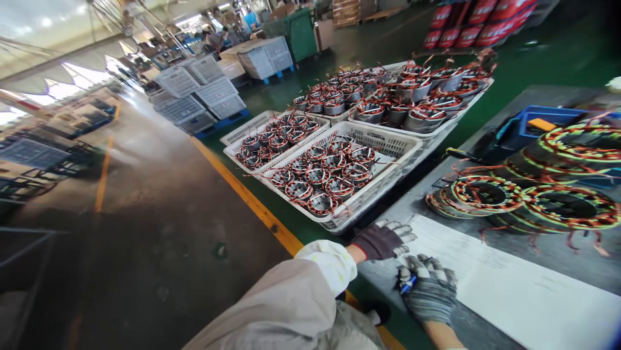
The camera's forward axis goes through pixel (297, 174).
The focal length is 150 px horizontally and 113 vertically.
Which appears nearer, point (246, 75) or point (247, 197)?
point (247, 197)

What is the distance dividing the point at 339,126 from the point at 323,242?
757mm

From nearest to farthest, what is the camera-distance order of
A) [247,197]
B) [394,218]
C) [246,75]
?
[394,218] < [247,197] < [246,75]

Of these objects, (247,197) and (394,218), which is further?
(247,197)

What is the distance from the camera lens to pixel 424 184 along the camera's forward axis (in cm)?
56.7

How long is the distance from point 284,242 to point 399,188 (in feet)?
3.435

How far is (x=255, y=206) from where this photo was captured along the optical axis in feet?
4.848

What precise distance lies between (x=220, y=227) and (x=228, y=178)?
2.227 ft

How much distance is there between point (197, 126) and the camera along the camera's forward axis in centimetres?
242.4

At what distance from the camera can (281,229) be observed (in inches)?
50.60

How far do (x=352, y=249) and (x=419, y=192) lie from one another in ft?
1.209

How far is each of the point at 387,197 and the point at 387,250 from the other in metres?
0.847

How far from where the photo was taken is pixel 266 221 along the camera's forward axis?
135.9cm

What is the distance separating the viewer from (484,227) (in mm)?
458

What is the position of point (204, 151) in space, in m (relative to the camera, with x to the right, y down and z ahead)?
(-1.342, -0.451, 2.223)

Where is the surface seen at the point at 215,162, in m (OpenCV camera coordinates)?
(-1.046, -0.222, 1.978)

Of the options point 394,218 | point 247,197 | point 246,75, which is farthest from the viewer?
point 246,75

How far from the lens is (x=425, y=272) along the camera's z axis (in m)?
0.377

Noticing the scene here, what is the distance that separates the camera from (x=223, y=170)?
1.850 m

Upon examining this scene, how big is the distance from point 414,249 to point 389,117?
781 millimetres

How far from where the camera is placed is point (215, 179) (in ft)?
6.438

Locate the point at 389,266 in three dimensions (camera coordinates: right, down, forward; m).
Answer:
(0.261, 0.341, 0.436)
